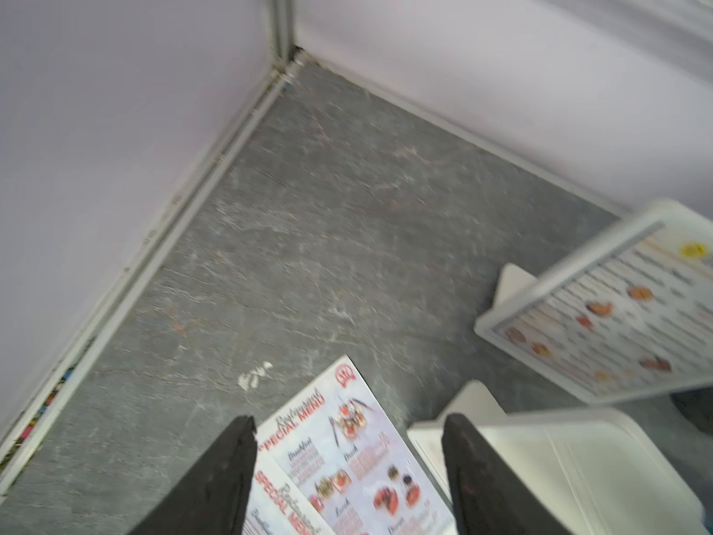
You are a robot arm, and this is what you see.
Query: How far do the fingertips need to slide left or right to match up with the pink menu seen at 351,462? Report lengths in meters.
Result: Best guess: 0.009 m right.
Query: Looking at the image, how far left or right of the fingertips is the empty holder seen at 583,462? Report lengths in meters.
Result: It's 0.147 m right.
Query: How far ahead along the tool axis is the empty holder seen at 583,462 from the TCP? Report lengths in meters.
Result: About 0.050 m, forward only.
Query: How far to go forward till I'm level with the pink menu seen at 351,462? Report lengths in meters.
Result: 0.136 m forward.
